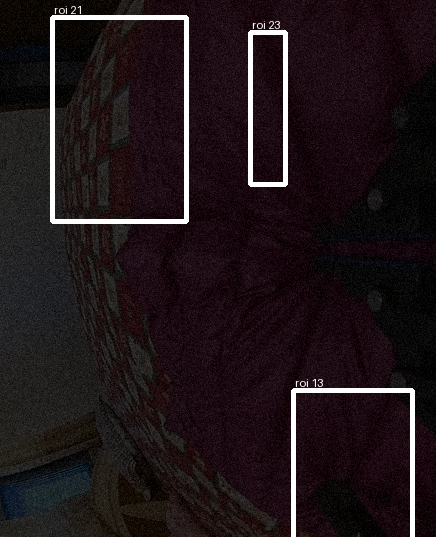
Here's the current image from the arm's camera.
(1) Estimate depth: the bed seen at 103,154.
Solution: The z-distance from the camera to the bed seen at 103,154 is 39.6 cm.
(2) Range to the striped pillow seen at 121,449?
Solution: The distance between the lens and the striped pillow seen at 121,449 is 111.1 cm.
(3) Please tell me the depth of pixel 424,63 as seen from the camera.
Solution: The estimated depth of pixel 424,63 from the camera is 5.5 cm.
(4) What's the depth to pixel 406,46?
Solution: From where the picture was taken, pixel 406,46 is about 5.8 cm away.
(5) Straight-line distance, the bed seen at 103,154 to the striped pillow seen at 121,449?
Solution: Going straight from the bed seen at 103,154 to the striped pillow seen at 121,449 covers 139.5 cm.
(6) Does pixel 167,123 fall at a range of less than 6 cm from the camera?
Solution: no
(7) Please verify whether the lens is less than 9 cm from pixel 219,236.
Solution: no
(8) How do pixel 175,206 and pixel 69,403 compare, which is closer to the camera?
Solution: Depth-wise, of pixel 175,206 and pixel 69,403, the nearer is pixel 175,206.
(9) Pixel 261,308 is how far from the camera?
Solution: The depth of pixel 261,308 is 13.1 cm.
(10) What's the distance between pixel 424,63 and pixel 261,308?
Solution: From pixel 424,63 to pixel 261,308 it is 13.6 cm.
